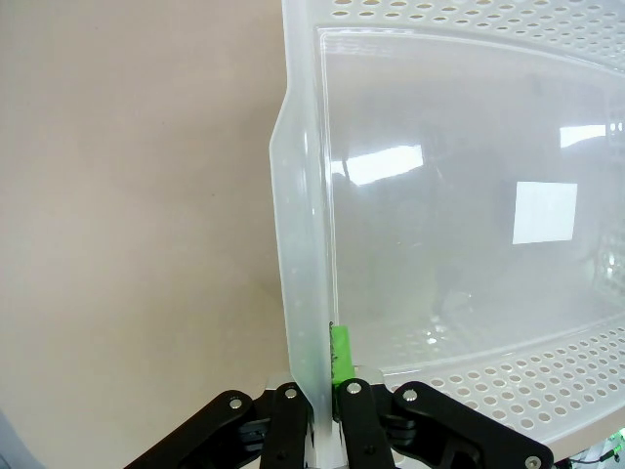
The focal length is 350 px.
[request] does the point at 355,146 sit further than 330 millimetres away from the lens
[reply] No.
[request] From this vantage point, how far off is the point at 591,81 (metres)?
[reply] 0.154 metres.
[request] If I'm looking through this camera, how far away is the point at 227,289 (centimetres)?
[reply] 21.4 centimetres.
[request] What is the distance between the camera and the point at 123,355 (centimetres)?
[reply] 23.6 centimetres.
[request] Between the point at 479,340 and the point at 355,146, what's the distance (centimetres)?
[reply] 13.9 centimetres.
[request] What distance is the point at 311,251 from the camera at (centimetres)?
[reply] 9.6 centimetres.
